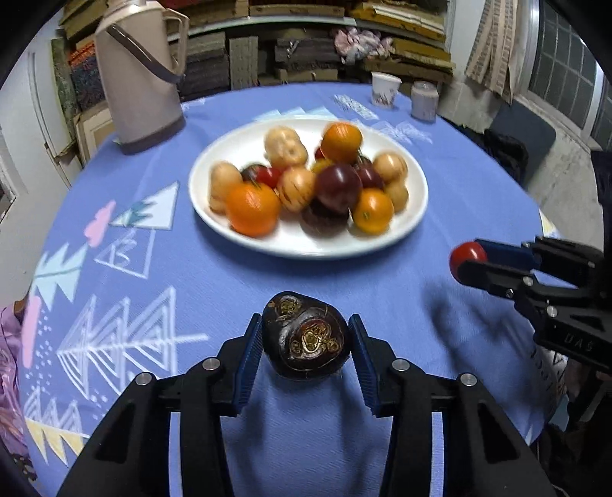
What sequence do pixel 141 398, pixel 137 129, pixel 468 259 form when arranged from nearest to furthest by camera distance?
1. pixel 141 398
2. pixel 468 259
3. pixel 137 129

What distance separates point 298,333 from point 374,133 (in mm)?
296

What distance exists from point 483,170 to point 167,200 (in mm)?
517

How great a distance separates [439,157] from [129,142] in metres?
0.584

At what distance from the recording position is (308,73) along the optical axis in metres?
1.067

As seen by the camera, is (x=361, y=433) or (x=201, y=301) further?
(x=201, y=301)

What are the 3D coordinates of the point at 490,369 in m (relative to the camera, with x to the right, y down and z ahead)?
(0.157, 0.093, 0.139)

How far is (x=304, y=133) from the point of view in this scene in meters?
0.312

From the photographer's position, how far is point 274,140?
256 mm

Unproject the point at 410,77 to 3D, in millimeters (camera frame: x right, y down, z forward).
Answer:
(681, -1203, 1080)

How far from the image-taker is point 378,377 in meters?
0.074

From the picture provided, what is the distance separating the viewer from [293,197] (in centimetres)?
19.0

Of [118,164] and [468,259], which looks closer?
[468,259]

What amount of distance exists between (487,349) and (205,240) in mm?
282

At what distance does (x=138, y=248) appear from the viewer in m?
0.206

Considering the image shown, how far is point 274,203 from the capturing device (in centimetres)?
19.0

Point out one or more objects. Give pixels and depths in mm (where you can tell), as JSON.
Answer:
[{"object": "paper cup", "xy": [384, 88], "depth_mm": 422}, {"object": "small can", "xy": [423, 100], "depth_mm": 393}, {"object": "beige thermos jug", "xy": [137, 77]}, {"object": "white plate", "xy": [306, 250], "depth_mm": 162}, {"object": "dark brown fruit", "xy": [306, 344], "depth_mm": 101}]

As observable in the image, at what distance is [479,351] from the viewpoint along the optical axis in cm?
15.0
